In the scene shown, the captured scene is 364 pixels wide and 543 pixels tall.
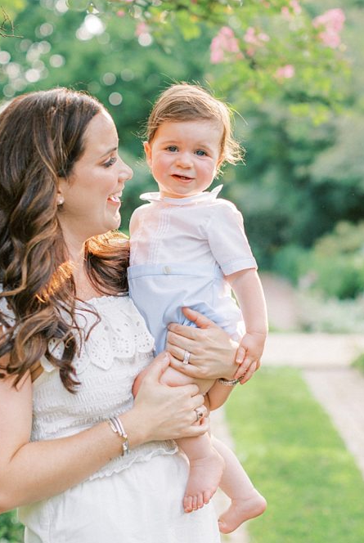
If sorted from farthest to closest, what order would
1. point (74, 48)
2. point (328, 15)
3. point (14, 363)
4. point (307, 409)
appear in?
point (74, 48), point (307, 409), point (328, 15), point (14, 363)

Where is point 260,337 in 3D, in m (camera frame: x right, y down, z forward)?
(0.23, 0.19, 2.16)

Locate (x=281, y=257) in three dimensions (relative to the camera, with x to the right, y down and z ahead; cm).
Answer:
(284, -41, 2143)

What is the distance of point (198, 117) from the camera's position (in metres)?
2.23

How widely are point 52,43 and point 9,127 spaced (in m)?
19.2

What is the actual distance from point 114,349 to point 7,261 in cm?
34

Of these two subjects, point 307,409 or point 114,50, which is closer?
point 307,409

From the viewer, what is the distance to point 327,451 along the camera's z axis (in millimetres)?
6416

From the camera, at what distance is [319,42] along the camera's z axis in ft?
12.7

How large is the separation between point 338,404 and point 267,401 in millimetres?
784

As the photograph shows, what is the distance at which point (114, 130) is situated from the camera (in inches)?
77.5

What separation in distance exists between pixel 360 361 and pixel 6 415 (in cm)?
874

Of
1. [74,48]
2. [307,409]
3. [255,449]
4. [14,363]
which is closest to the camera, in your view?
[14,363]

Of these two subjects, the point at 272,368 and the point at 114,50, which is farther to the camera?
the point at 114,50

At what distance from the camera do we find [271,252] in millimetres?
22460

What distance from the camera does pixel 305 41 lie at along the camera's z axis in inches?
153

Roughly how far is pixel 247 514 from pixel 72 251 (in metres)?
1.01

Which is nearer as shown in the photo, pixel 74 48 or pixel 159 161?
pixel 159 161

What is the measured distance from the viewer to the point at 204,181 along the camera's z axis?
89.5 inches

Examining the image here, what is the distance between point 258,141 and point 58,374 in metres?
20.6

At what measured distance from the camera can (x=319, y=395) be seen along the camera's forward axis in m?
8.53

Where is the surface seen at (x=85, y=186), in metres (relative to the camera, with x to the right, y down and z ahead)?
(-0.24, -0.21, 1.86)

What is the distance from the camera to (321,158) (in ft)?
61.3
